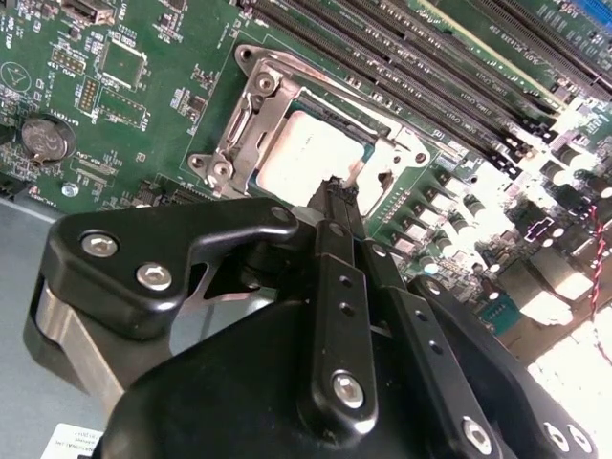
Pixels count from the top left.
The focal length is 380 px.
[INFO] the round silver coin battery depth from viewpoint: 6.8 in.
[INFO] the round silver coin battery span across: 0.9 in.
